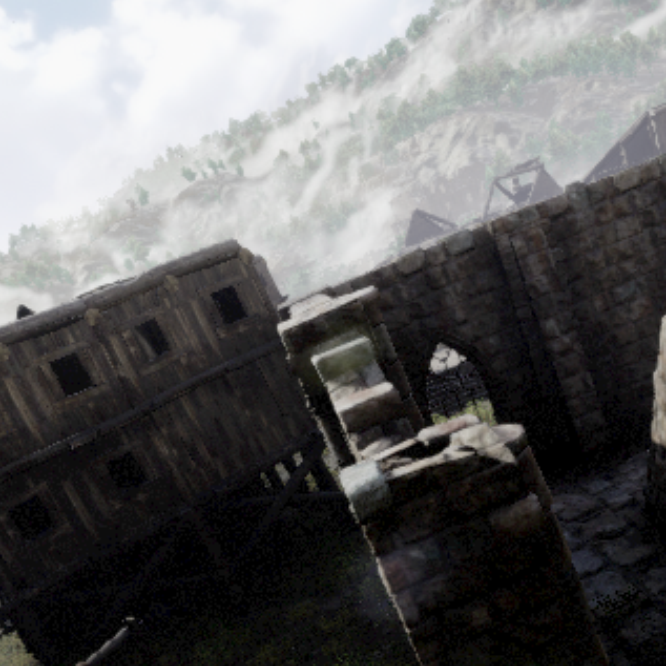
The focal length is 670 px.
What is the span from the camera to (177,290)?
18.3m

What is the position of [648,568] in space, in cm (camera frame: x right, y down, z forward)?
(539, 400, 1069)

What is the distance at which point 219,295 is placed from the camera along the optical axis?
21.1 m

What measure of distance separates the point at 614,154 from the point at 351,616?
50.2 meters

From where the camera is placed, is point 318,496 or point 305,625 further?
point 318,496

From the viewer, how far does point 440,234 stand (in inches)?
2775

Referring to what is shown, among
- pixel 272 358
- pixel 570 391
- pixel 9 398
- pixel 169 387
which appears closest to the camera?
pixel 570 391

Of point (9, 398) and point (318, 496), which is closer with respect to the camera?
point (9, 398)

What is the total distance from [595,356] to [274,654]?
400 inches

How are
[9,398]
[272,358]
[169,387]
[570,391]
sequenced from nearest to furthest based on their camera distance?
[570,391]
[9,398]
[169,387]
[272,358]

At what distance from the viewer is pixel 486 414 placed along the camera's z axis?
26949mm

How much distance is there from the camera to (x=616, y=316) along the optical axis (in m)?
15.7

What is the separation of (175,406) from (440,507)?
1382 cm

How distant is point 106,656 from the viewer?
1101 centimetres

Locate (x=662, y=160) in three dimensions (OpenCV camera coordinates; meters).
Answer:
(7.38, -3.73, 15.51)

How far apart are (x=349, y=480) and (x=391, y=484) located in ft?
1.09

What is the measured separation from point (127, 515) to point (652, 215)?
573 inches

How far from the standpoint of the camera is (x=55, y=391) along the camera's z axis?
1662 centimetres

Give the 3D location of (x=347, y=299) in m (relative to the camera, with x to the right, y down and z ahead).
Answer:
(0.25, -0.45, 10.57)

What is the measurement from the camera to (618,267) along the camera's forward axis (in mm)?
15654

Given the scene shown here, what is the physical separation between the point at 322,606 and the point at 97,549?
5807 millimetres

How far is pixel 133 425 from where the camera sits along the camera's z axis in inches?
682
